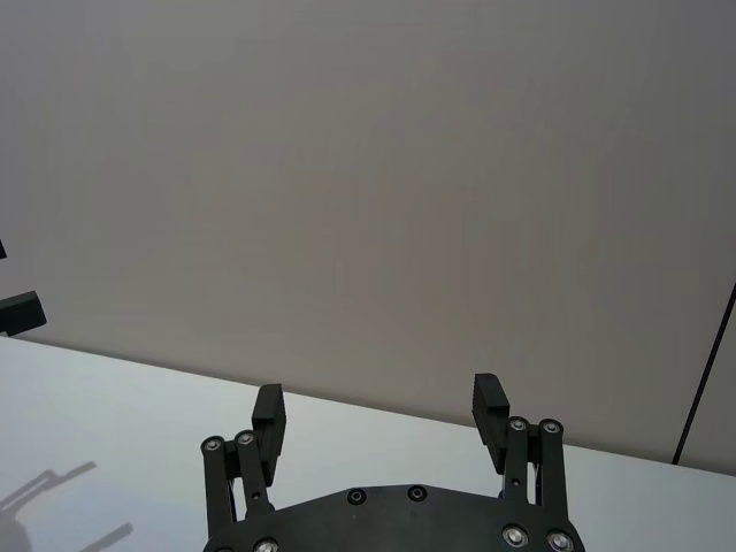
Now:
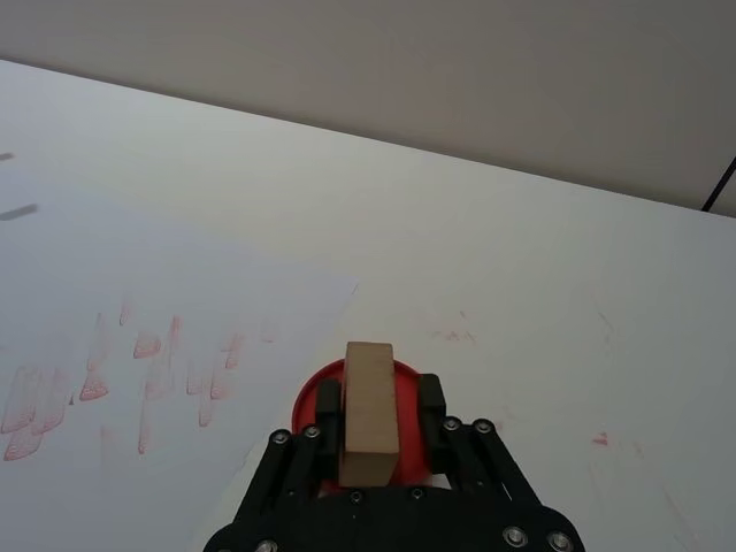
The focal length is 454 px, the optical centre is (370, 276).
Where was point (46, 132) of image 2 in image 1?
[109, 440]
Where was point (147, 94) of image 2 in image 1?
[191, 386]
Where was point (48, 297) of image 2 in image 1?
out of view
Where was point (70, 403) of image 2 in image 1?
out of view
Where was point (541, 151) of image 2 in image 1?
[528, 419]
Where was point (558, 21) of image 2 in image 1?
[528, 335]
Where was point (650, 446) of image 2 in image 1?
out of view
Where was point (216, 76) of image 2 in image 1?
[250, 364]
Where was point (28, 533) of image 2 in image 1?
out of view
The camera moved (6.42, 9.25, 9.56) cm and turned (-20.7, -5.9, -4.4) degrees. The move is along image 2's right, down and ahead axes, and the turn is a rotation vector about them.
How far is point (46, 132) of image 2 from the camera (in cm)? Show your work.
Same point in image 1: (109, 440)
Lens distortion: small
Without the rotation = (109, 440) rotated by (20.7, 5.9, 4.4) degrees = (175, 249)
Disparity in x = 175 - 46 = 129 px
Pixels from centre = 175 - 370 = -195 px
Depth = (focal length * move right - pixels from centre * move ahead) / disparity = (454 * 6.42 - (-195) * 9.56) / 129 = (2914.68 - (-1864.2)) / 129 = 4778.88 / 129 = 37.0 cm
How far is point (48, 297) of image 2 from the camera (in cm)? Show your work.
Same point in image 1: out of view, so can't triangulate
Estimated depth ≈ 25.1 cm
